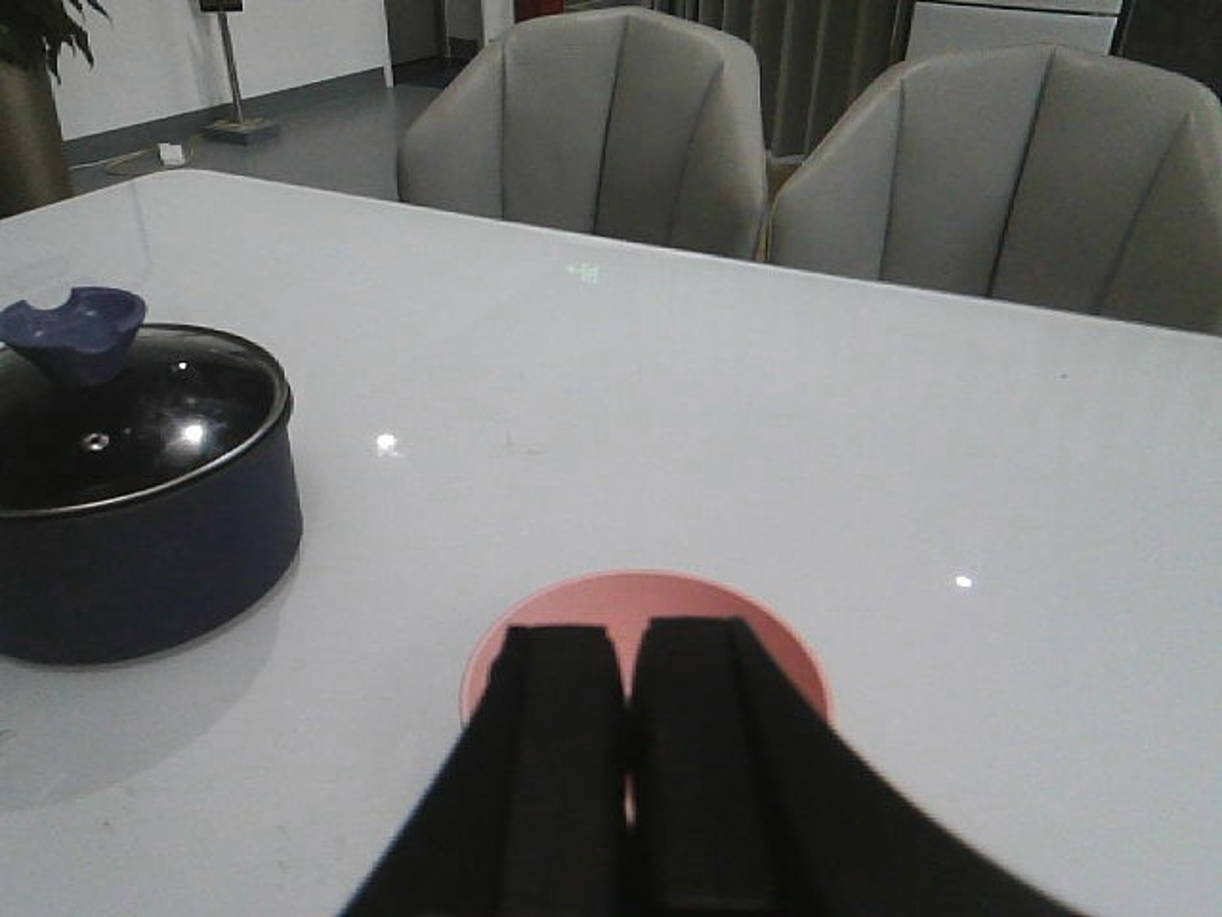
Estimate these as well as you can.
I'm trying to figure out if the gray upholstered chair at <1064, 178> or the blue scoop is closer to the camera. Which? The blue scoop.
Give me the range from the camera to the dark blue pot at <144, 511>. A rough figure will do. About 39 cm.
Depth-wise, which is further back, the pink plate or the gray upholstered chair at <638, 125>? The gray upholstered chair.
